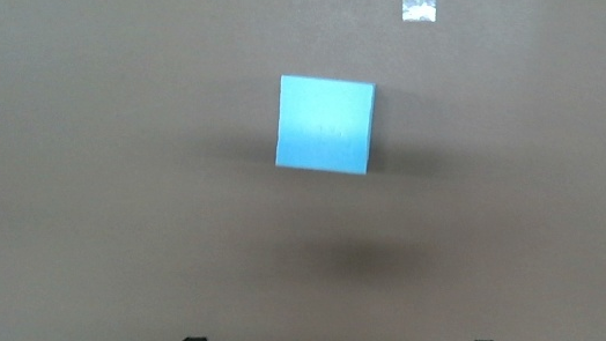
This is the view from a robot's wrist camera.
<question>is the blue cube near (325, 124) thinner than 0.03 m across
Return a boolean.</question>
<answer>false</answer>
